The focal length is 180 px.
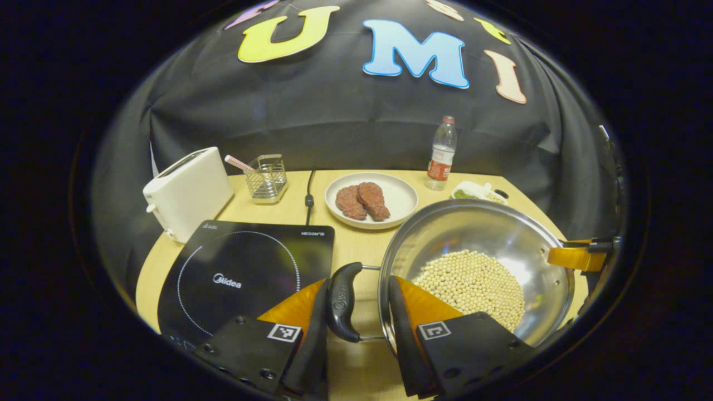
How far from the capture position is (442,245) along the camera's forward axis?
221 mm

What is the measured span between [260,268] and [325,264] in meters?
0.09

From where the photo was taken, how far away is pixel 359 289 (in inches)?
9.25

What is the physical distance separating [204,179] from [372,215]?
0.41 metres

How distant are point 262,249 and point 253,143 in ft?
1.48

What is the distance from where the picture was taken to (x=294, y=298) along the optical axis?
10.1 centimetres

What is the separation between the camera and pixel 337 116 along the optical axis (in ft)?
1.55

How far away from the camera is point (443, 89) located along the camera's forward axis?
0.40 metres

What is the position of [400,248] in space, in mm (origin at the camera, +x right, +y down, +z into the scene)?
(44, 51, 171)

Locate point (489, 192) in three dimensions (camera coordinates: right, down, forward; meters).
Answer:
(0.419, -0.040, 0.444)

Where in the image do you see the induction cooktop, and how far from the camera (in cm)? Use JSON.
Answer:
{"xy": [245, 273], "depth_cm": 18.7}

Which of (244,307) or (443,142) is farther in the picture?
(443,142)

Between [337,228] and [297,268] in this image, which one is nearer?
[297,268]

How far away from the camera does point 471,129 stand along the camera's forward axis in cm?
48.1

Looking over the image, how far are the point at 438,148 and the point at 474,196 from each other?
0.610 ft

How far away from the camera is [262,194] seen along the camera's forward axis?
0.42 metres

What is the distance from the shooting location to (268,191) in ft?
1.35

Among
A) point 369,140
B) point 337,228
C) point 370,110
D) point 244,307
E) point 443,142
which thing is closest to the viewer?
point 244,307
